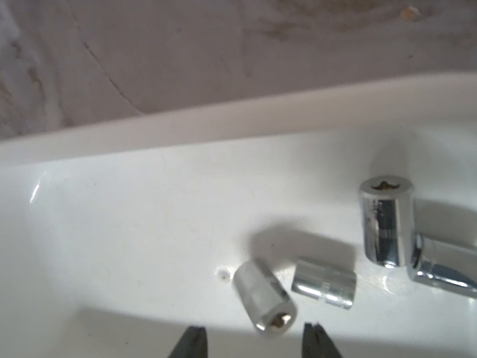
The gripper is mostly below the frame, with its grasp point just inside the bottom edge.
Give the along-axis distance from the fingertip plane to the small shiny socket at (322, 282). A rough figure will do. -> approx. 3 cm
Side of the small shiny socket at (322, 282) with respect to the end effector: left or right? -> right
